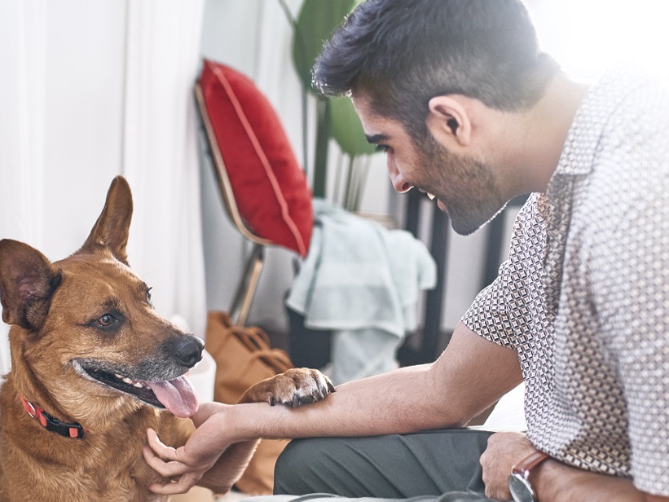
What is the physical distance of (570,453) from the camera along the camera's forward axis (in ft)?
3.23

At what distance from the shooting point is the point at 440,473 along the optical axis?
48.9 inches

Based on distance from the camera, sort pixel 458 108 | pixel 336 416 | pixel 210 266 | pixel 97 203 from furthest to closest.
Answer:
pixel 210 266
pixel 97 203
pixel 336 416
pixel 458 108

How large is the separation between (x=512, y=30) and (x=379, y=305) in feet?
6.65

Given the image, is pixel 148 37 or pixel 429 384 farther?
pixel 148 37

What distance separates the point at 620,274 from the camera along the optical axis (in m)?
0.81

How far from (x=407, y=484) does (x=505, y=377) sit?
0.23 m

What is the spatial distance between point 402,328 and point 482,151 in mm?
2005

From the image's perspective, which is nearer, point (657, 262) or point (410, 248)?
point (657, 262)

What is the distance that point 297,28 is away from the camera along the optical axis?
137 inches

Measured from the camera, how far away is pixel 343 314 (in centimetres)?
297

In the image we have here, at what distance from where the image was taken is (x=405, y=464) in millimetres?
1257

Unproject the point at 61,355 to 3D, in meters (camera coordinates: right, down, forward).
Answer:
(-0.44, 0.17, 1.33)

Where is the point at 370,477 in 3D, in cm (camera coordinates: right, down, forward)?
(6, 35, 126)

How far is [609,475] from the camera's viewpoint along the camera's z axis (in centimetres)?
95

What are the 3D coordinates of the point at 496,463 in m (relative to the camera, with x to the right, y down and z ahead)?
(0.22, 0.29, 1.10)

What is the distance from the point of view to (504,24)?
1.02 m

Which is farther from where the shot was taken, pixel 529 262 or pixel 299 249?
pixel 299 249

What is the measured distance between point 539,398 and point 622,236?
34cm

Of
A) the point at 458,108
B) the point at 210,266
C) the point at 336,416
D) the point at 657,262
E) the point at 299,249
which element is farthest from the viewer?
the point at 210,266

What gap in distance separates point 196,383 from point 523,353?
1.09m

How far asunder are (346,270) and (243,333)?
506 mm

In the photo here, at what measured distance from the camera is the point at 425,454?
1261 millimetres
